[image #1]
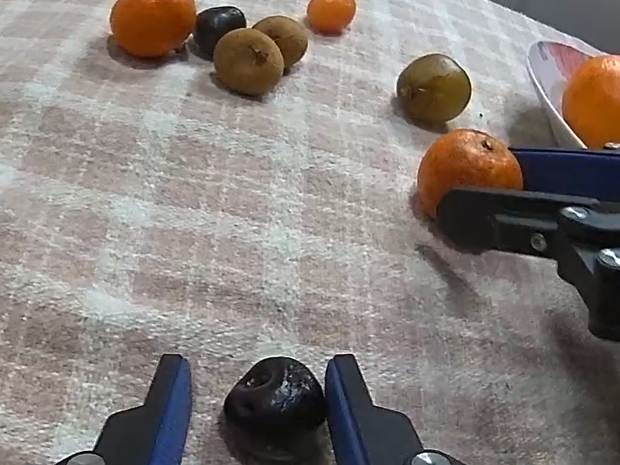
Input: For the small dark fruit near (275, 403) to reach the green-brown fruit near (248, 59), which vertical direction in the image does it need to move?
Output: up
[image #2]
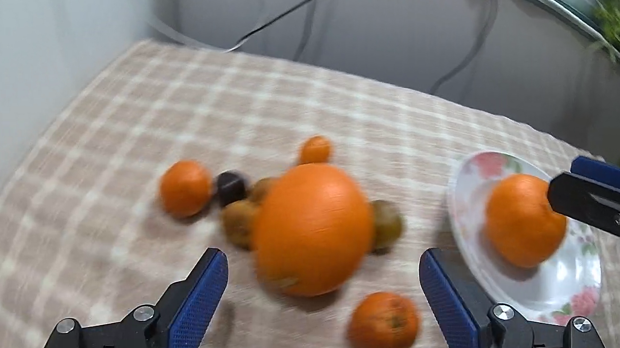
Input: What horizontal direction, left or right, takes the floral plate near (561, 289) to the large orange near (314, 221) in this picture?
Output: left
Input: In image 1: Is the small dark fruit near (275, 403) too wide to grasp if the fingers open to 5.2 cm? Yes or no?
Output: no
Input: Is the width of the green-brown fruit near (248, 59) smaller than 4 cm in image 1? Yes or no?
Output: yes
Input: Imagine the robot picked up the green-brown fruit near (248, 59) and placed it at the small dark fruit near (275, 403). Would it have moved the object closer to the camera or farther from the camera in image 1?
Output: closer
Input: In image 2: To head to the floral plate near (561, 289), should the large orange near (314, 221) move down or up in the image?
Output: down
